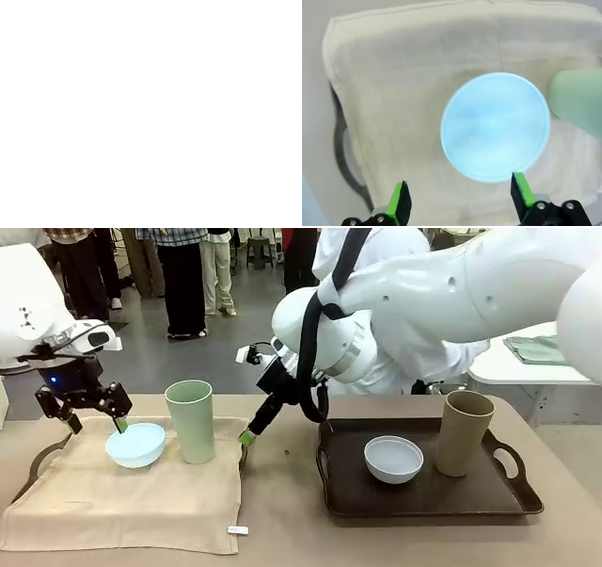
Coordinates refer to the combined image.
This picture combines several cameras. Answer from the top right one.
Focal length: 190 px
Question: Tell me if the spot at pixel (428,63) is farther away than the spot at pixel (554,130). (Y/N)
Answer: N

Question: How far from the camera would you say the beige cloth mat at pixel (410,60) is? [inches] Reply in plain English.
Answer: Estimated at 8.5 in.

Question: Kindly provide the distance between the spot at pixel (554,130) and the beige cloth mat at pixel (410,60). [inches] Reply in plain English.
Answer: About 9.0 in.

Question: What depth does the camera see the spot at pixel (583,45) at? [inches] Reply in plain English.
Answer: Its depth is about 9.5 in.

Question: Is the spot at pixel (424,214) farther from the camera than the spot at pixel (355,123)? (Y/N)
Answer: Y

